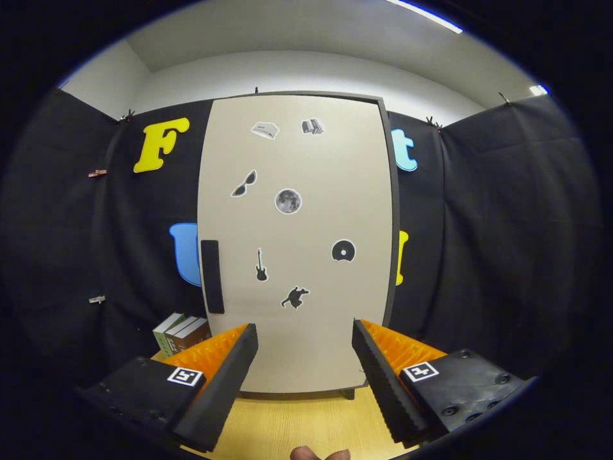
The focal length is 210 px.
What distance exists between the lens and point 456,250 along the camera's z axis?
40.99 inches

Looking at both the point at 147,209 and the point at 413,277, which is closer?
the point at 147,209

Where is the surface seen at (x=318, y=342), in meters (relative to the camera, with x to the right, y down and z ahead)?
(0.026, 0.254, 0.360)

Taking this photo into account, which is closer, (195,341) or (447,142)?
(195,341)

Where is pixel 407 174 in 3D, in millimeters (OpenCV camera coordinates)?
(583, -374, 1072)

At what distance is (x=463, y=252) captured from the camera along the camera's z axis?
99.0cm

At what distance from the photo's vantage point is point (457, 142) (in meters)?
0.975

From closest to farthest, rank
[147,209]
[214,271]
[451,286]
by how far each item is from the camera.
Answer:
[214,271], [147,209], [451,286]

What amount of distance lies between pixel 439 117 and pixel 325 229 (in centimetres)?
157.8

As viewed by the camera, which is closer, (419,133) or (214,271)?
(214,271)

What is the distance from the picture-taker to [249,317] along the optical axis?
1.117ft

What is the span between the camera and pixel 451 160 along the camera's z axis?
1064 mm

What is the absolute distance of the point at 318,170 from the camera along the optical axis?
36.1cm

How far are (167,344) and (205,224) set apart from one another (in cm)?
46.1

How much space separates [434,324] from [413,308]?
9.66 inches

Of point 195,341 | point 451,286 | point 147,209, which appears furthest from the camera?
point 451,286

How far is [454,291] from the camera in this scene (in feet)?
3.323

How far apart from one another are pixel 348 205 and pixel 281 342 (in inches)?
12.79

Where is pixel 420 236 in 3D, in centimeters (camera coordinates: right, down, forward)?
(66.9, 3.9, 110.3)

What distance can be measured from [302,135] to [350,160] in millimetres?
104

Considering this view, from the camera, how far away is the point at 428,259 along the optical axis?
1.116m

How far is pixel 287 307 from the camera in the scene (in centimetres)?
35.1

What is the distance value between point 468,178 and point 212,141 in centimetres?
130.5
